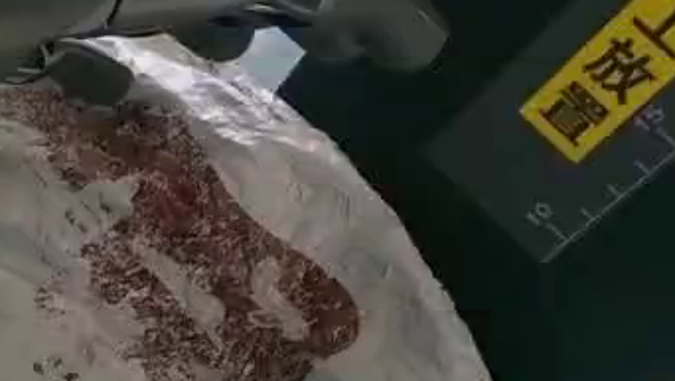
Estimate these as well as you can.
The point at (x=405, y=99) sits 10.0 in from the camera.
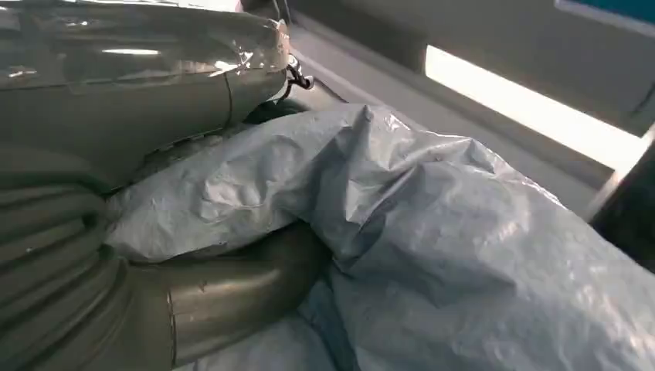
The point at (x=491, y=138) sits 82.1 in from the camera.
